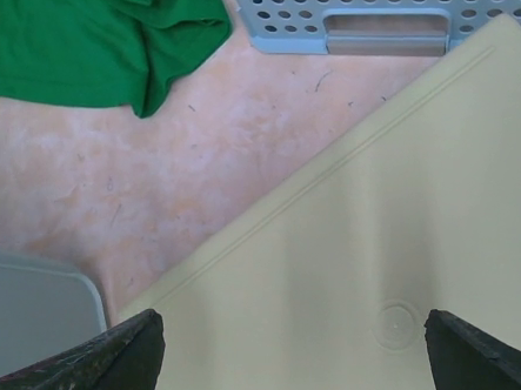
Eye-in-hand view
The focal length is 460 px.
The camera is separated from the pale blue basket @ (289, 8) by 0.29 metres.
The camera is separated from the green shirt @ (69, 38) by 0.37 metres.
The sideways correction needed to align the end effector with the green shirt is 0.19 metres left.
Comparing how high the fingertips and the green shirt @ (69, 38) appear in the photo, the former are lower.
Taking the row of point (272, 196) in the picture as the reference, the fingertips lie below it.
